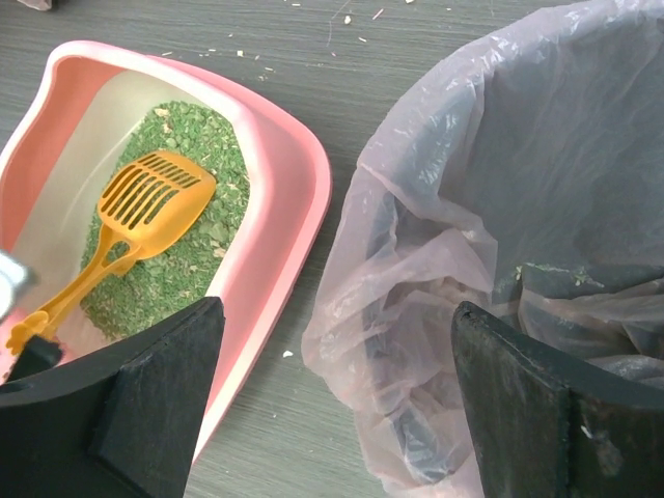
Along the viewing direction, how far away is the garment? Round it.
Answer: not in view
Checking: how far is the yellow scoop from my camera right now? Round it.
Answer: about 43 cm
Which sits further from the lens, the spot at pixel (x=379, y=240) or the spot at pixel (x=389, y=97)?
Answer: the spot at pixel (x=389, y=97)
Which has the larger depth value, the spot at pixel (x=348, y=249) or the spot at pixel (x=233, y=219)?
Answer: the spot at pixel (x=233, y=219)
